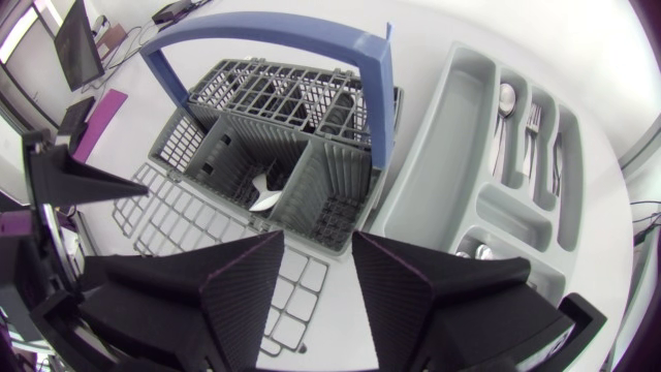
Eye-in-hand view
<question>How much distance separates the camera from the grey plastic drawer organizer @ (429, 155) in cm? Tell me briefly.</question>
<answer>28.1 centimetres or so.</answer>
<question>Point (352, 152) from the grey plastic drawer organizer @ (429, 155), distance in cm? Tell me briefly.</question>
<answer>approx 16.1 centimetres</answer>
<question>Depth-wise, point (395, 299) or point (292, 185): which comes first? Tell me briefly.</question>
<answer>Pretty sure it's point (395, 299).</answer>
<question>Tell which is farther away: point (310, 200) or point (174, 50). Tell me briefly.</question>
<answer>That would be point (174, 50).</answer>
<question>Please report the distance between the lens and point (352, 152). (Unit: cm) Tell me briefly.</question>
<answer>Point (352, 152) sits about 17.0 centimetres away.</answer>
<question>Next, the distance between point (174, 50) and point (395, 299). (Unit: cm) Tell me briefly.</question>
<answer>Roughly 80.6 centimetres in a straight line.</answer>
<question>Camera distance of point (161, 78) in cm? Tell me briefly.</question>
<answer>Approximately 17.4 centimetres.</answer>
